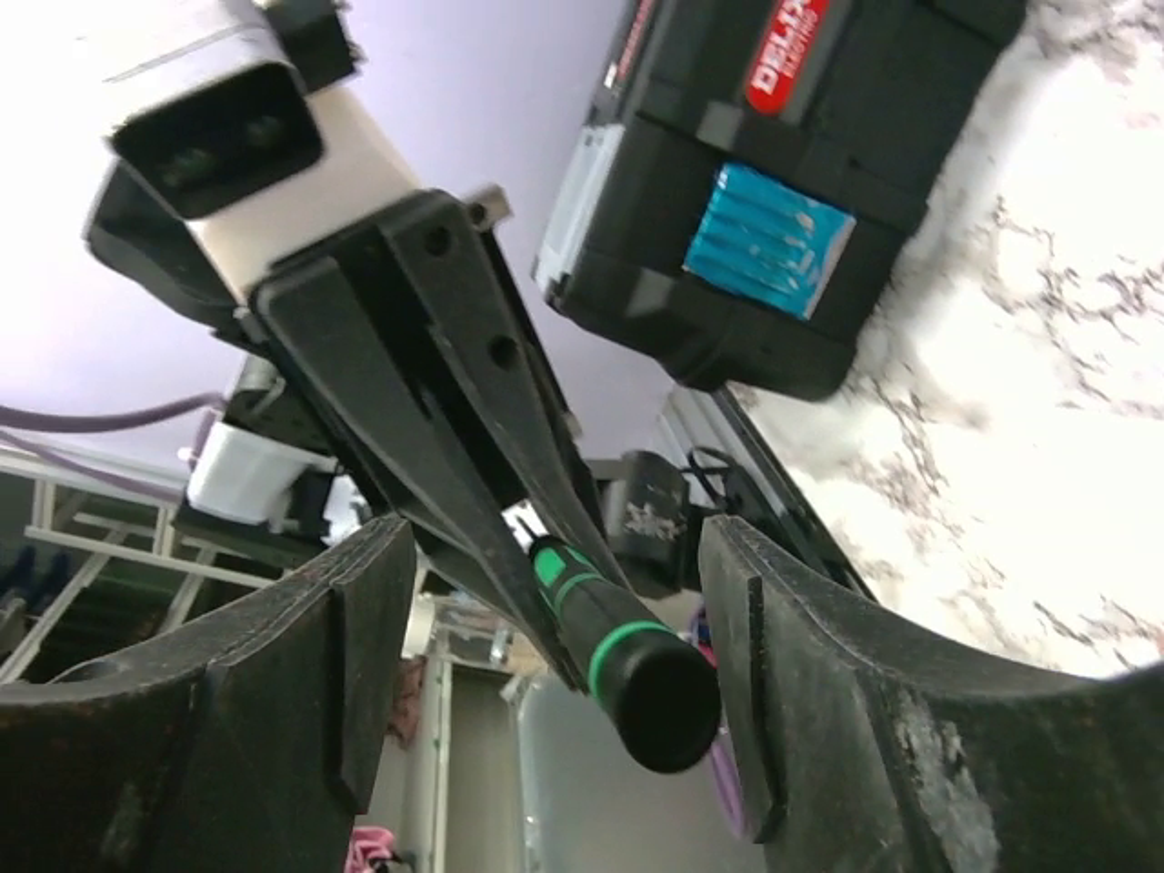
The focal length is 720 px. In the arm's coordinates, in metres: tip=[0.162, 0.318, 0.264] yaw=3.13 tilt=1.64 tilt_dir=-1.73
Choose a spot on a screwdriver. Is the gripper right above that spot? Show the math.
Screwdriver: at (648, 681)
Where the gripper would land: right of the image
Error right in the image ≈ 0.022 m (measured in the arm's xy plane; from this camera angle, the point appears left of the landing spot)
Error up in the image ≈ -0.044 m
Image right, in the arm's axes = (cos(yaw), sin(yaw)) = (cos(3.13), sin(3.13)) = (-1.000, 0.012)
Image up, in the arm's axes = (-sin(yaw), cos(yaw)) = (-0.012, -1.000)
Move = error right × image right + error up × image up = 0.022 × (-1.000, 0.012) + (-0.044) × (-0.012, -1.000) = (-0.021, 0.044) m
New position = tip + move = (0.162, 0.318) + (-0.021, 0.044) = (0.141, 0.362) m
Distance to move = √((-0.021)² + 0.044²) = 0.049 m
Lined up (within 0.02 m)? 0.049 ≥ 0.02, so no
